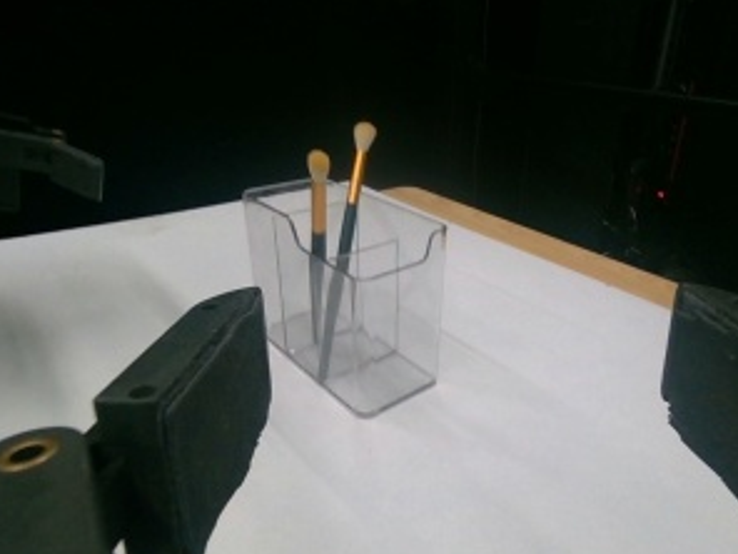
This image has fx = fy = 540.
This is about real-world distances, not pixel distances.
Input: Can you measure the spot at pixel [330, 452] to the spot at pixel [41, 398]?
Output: 17.7 cm
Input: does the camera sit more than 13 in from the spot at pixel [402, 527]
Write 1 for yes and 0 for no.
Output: 0
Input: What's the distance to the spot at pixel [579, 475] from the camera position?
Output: 26.2 cm
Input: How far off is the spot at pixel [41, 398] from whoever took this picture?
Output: 33.1 cm
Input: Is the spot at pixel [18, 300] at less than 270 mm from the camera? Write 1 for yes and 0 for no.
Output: 0
